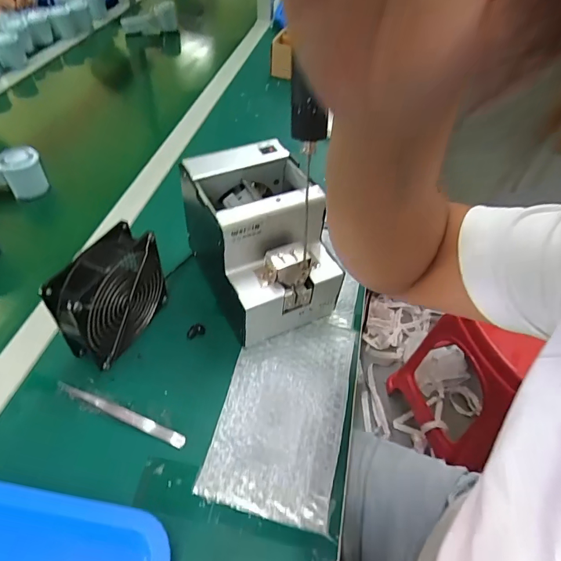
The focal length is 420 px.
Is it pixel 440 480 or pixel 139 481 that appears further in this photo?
pixel 440 480

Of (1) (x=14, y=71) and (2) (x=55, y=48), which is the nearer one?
(1) (x=14, y=71)

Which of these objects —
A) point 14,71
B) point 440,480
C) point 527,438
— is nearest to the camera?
point 527,438

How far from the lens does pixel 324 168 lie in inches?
17.49

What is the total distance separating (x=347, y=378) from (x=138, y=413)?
0.732 feet

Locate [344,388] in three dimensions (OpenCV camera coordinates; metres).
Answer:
(0.069, 0.116, 0.452)

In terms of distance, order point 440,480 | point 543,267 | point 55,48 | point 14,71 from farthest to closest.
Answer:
point 55,48
point 14,71
point 440,480
point 543,267

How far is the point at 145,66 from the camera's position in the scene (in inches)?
55.02

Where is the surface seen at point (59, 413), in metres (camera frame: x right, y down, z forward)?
(-0.225, 0.135, 0.422)

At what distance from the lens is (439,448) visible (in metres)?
1.03

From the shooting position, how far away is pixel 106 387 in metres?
0.44

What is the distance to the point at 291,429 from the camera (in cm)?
42.0

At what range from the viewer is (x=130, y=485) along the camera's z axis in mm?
385

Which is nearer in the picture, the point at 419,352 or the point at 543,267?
the point at 543,267

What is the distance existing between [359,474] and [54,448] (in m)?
0.38

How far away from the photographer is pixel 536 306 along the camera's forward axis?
28.8cm

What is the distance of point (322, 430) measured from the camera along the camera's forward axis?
1.380ft

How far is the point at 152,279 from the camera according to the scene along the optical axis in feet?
1.57

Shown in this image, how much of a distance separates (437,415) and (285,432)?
938mm

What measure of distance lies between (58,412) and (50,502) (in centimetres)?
10.4

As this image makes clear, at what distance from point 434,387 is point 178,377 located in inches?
40.20

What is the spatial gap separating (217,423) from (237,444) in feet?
0.09

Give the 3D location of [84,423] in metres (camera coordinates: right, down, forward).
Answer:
(-0.197, 0.143, 0.418)
